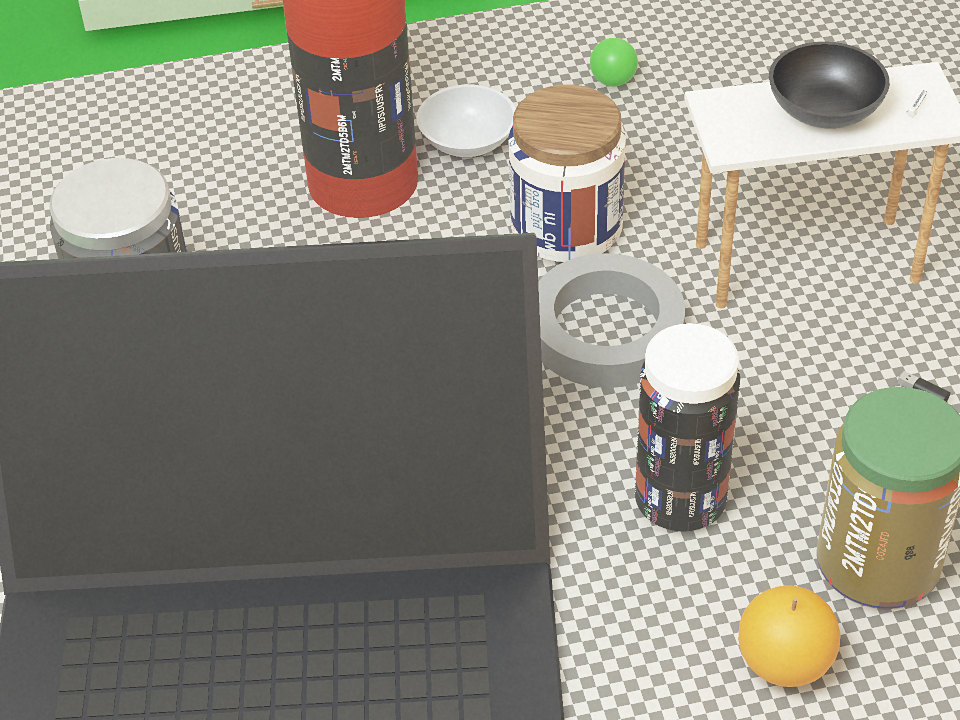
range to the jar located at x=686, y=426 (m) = 1.10
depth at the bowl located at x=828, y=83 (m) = 1.26
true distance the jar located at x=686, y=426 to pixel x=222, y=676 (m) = 0.32
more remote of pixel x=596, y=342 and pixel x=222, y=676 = pixel x=596, y=342
